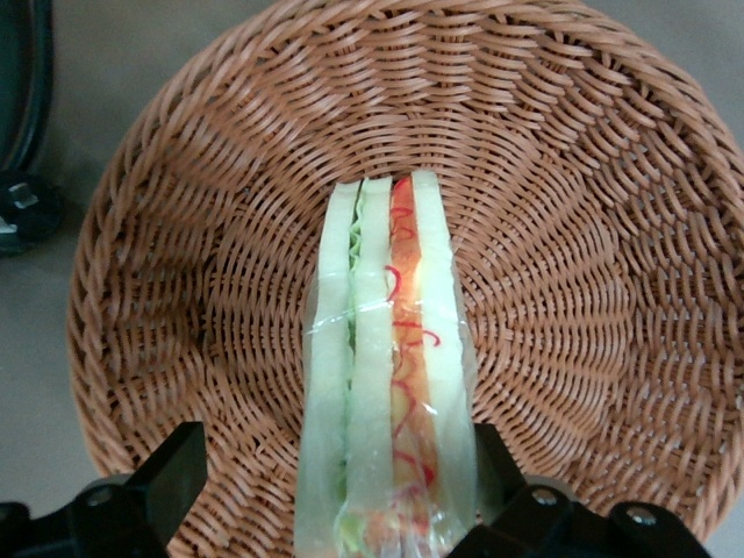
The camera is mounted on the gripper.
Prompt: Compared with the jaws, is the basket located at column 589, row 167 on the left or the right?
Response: Right, as far as I can tell.

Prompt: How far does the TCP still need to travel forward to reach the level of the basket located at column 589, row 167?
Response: The basket located at column 589, row 167: 71 mm.

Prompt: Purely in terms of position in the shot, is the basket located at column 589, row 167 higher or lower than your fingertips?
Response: The basket located at column 589, row 167 is higher in the shot.

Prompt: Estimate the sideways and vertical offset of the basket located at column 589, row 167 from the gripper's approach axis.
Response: Shift 117 mm right and 99 mm up.

